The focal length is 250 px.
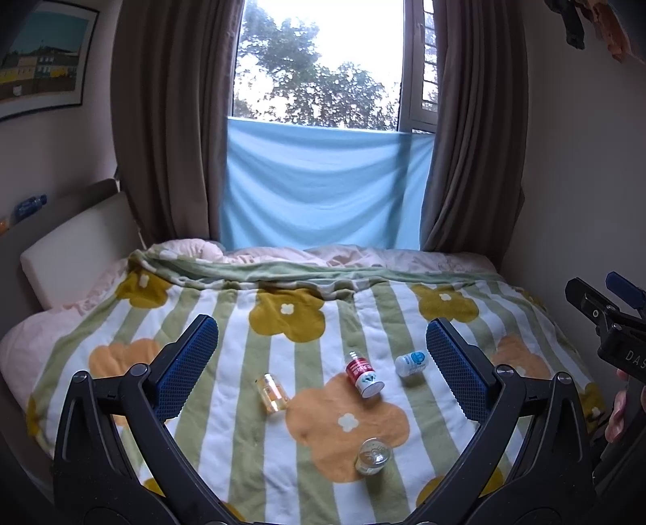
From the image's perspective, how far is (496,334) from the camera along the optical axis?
67.7 cm

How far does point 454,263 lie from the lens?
1170 mm

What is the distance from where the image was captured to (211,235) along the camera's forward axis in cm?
113.5

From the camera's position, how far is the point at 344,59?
1032 millimetres

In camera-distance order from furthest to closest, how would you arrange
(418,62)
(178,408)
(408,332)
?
1. (418,62)
2. (408,332)
3. (178,408)

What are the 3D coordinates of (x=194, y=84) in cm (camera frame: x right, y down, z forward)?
(-57.0, -73.2, 80.2)

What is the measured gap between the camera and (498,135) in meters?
0.96

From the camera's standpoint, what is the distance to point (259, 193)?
3.917 feet

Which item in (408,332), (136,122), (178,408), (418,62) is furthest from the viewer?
(418,62)

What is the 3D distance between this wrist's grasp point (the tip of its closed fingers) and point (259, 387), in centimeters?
47.8

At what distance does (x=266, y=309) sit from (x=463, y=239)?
1.11m

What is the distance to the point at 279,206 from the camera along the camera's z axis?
123.6 centimetres

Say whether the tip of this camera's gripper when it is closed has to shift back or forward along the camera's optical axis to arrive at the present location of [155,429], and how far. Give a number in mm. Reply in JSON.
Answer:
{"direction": "back", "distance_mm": 88}

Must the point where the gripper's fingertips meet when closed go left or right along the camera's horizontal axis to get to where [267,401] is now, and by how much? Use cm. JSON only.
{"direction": "left", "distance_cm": 12.3}

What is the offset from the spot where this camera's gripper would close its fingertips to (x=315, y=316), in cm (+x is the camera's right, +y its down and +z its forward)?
(-2.6, 17.1, 64.7)

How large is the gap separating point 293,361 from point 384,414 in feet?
0.91

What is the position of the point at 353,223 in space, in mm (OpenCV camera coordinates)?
(161, -152, 1342)

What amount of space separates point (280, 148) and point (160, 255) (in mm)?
742

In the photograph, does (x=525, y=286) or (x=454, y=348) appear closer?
(x=454, y=348)

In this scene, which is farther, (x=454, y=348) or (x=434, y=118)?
(x=434, y=118)

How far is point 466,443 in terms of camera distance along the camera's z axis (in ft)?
1.25

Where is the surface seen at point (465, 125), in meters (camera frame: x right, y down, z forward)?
(0.670, -0.593, 0.934)

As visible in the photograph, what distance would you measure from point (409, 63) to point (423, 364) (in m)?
1.39

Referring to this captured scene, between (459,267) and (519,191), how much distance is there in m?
0.57

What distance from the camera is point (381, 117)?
1.17 m

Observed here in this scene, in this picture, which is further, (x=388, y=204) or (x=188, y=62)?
(x=388, y=204)

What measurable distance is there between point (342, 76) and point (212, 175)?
32.67 inches
